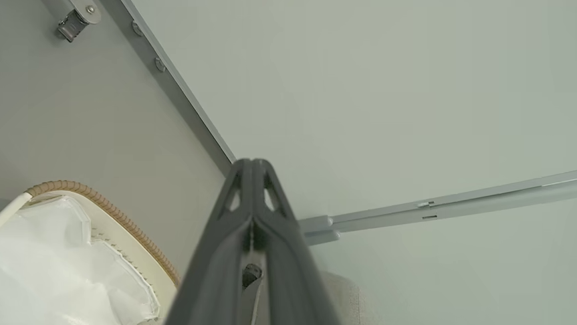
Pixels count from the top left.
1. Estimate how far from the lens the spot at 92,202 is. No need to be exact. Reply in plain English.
The spot at 92,202 appears at a camera distance of 37 centimeters.
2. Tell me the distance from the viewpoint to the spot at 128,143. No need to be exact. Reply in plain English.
The spot at 128,143 has a depth from the camera of 62 centimeters.
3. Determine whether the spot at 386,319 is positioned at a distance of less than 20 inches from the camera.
No.
